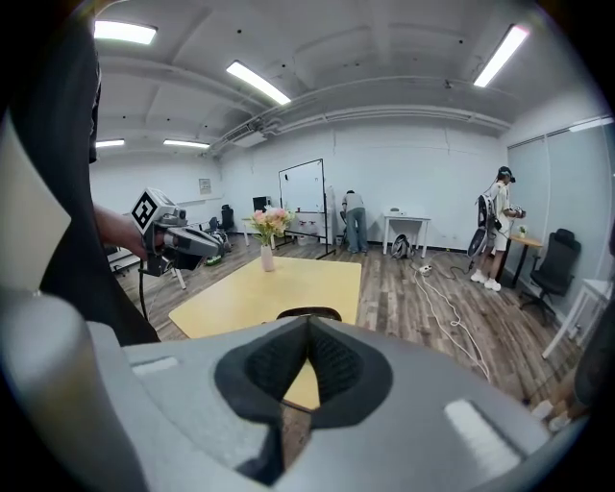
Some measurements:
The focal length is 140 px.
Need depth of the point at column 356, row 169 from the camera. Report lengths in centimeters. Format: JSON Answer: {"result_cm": 303.3}
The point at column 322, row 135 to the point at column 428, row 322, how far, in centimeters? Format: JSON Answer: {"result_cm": 416.4}
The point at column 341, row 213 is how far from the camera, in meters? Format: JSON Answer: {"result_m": 3.119}
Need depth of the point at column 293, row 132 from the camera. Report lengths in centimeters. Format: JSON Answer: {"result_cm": 341.5}
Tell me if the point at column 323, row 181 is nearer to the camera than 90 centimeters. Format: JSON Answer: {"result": false}
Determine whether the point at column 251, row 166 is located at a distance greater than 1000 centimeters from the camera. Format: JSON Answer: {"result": false}
